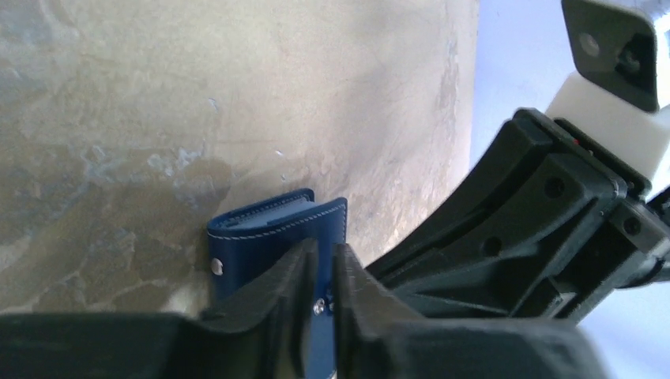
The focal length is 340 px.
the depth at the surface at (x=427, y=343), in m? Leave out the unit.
0.031
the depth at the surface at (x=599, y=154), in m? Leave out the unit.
0.133
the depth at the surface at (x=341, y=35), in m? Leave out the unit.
0.199
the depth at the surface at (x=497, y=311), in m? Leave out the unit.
0.161
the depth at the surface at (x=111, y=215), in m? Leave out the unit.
0.107
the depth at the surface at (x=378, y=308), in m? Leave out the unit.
0.076
